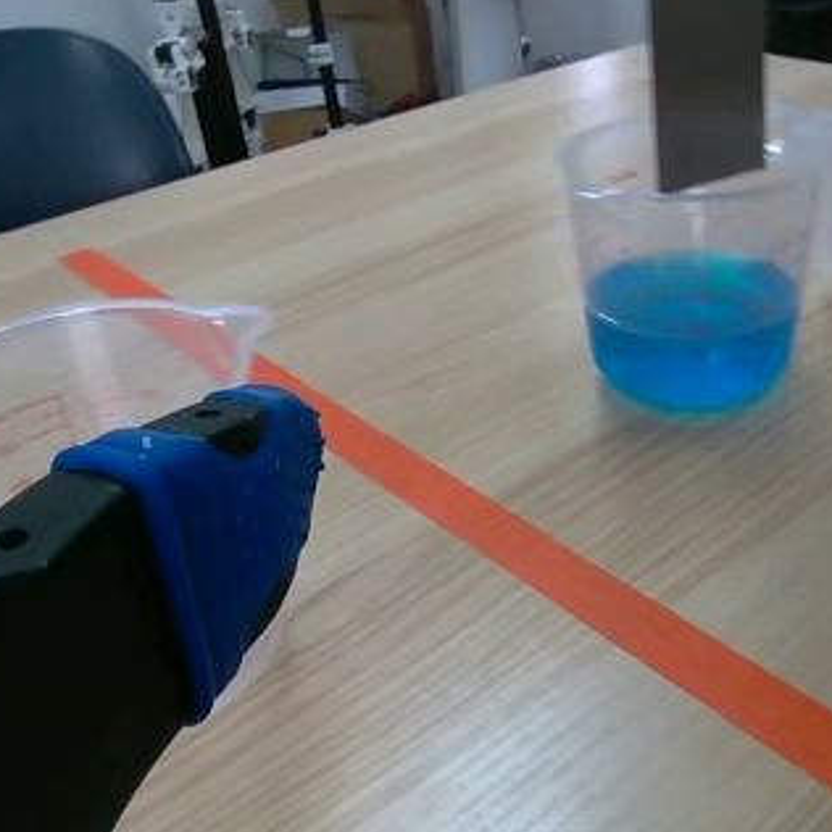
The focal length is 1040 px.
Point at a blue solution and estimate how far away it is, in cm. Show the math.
Position in the image: (691, 327)
Opposite edges: (591, 331), (793, 331)
Apparent span = 793 - 591 = 202 px
Actual span ≈ 7.2 cm
Depth = focal length × actual span / apparent span = 1040 × 7.2 / 202 = 37.1 cm
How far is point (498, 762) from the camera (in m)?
0.248
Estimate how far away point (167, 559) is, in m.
0.096
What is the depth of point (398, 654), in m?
0.280
